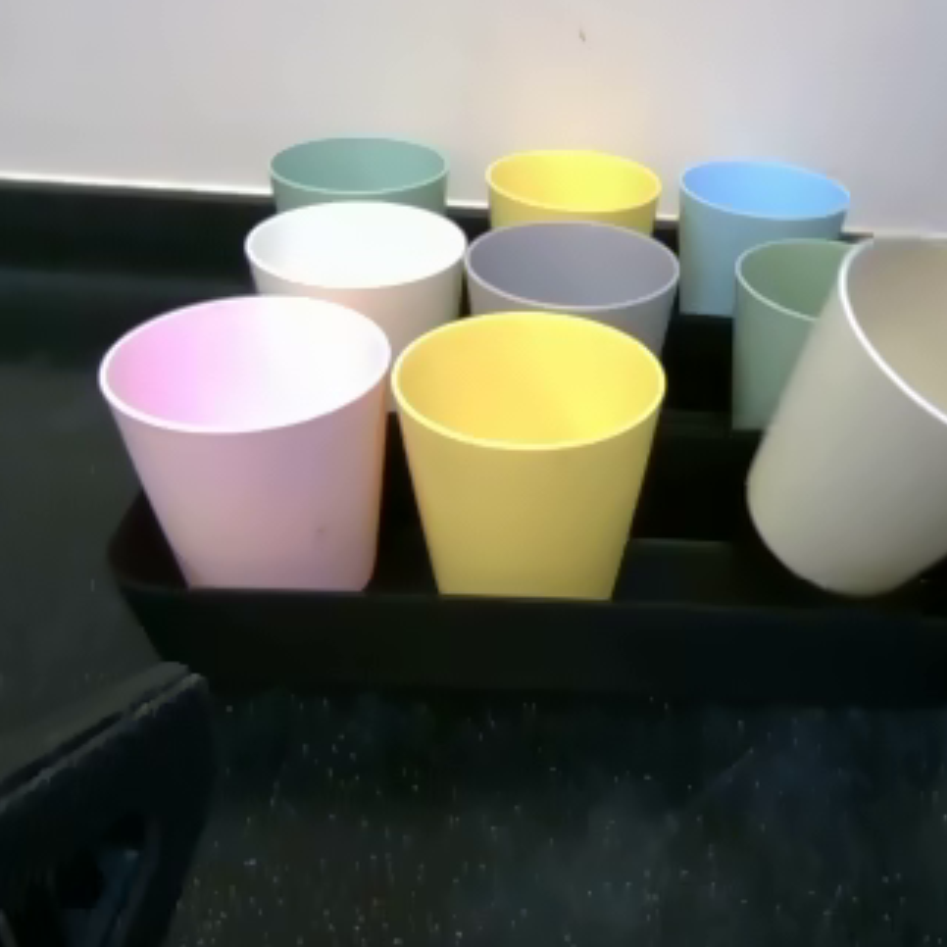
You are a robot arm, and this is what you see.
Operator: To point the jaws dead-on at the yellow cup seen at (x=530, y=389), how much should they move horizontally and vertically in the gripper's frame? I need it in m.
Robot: Move the gripper 0.040 m left and 0.041 m down.
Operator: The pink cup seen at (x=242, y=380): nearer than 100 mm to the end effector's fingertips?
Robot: No
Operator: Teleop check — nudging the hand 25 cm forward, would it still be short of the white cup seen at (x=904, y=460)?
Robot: No
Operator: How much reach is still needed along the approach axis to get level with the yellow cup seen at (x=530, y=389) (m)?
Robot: That'd be 0.201 m.
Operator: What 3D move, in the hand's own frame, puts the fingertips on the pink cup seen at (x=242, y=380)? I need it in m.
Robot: The fingertips will meet the pink cup seen at (x=242, y=380) after a gripper-frame move of 0.126 m left, 0.035 m down and 0.190 m forward.
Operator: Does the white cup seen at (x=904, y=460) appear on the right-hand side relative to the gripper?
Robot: Yes
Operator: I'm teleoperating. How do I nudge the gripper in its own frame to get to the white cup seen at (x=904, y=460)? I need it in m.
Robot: The TCP reaches the white cup seen at (x=904, y=460) after a tool-frame translation of 0.062 m right, 0.034 m down and 0.147 m forward.
